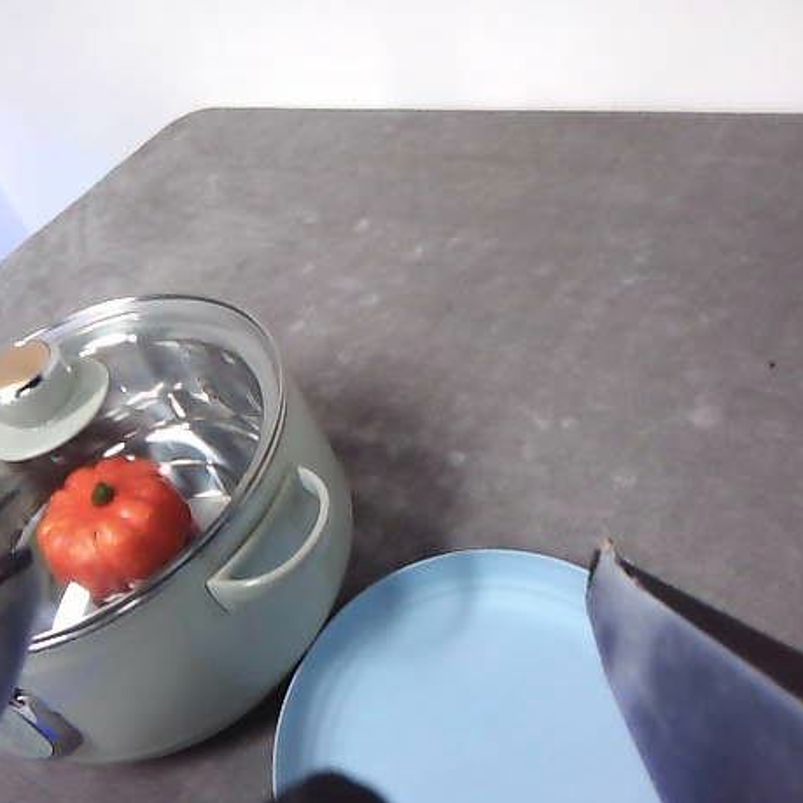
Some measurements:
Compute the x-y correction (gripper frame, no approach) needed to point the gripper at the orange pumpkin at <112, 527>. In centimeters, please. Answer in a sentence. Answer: The sideways and vertical offset from the gripper's axis to the orange pumpkin at <112, 527> is 10.7 centimeters left and 13.2 centimeters down.
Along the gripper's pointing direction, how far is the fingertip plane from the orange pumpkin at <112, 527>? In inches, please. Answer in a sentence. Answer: To be level with the orange pumpkin at <112, 527>, the gripper must still advance 9.9 inches.
